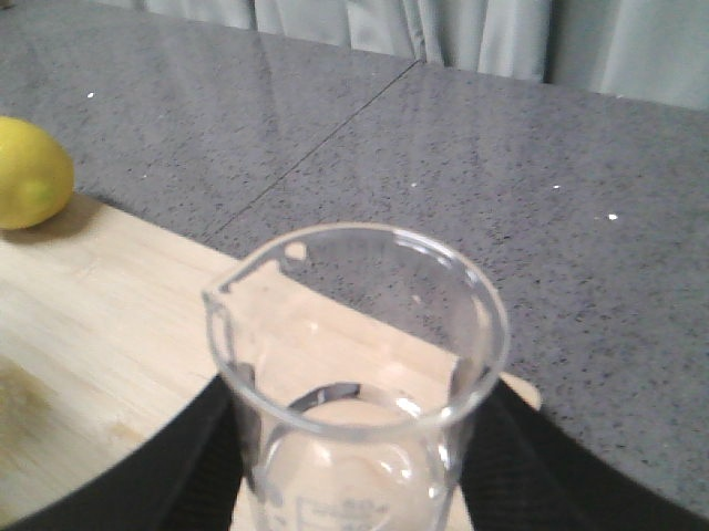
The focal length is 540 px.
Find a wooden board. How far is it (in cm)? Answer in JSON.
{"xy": [104, 354], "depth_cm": 25.9}
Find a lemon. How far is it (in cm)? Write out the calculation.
Position in the image: (36, 165)
Endpoints: (37, 126), (37, 222)
Span in pixels = 222 - 126 = 96 px
True span ~ 5.6 cm
Distance = focal length * true span / span in pixels = 540 * 5.6 / 96 = 31.5 cm
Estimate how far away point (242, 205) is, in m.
0.371
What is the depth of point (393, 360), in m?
0.113
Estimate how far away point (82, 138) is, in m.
0.454
